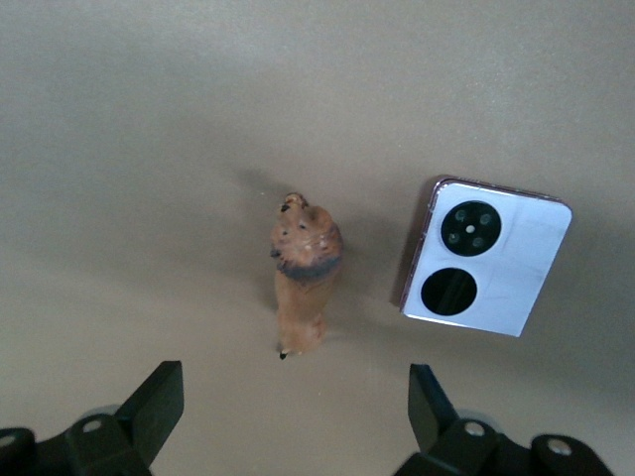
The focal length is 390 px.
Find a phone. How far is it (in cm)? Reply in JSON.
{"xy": [490, 240], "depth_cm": 20.9}
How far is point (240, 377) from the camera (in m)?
0.277
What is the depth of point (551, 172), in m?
0.209
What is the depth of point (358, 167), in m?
0.216
